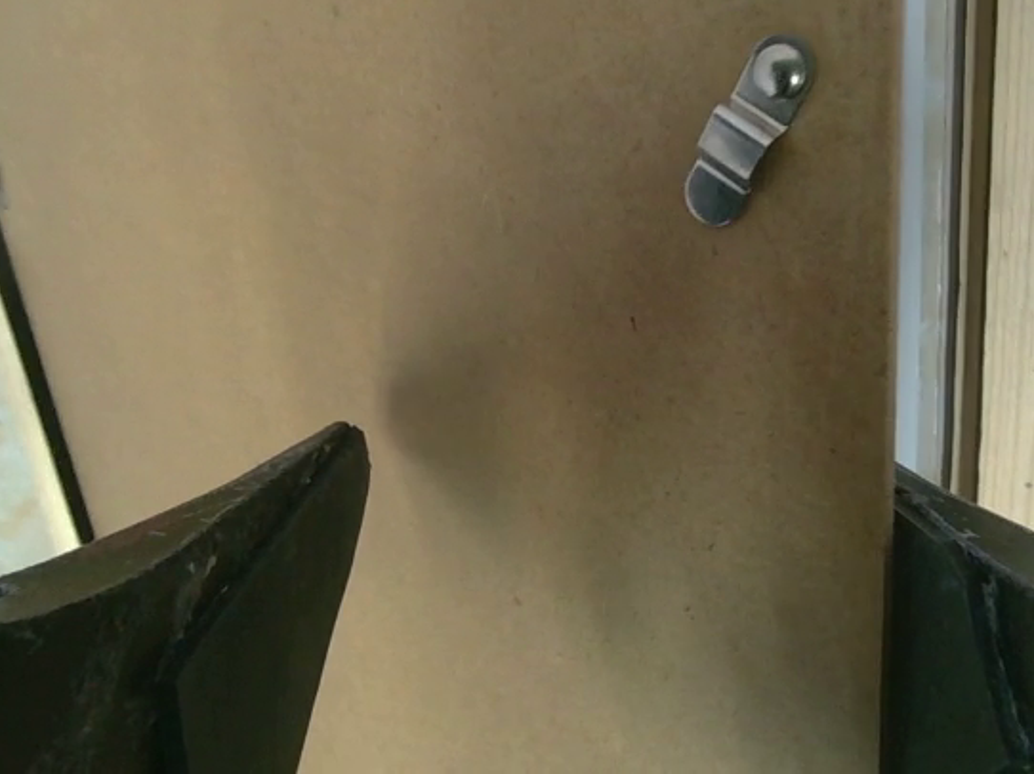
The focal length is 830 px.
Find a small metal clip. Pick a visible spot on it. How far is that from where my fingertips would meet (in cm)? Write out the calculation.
Where the fingertips would meet: at (581, 436), depth ~ 14.9 cm
Small metal clip: at (752, 121), depth ~ 9.5 cm
Ahead = object depth - fingertip depth = 9.5 - 14.9 = -5.4 cm
Right of the fingertips ~ 2.1 cm
Down from the fingertips ~ -4.4 cm
Distance = sqrt(ahead**2 + right**2 + down**2) = sqrt((-5.4)**2 + 2.1**2 + (-4.4)**2) = 7.3 cm
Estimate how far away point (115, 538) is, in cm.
8.8
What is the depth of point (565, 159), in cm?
11.4
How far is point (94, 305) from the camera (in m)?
0.255
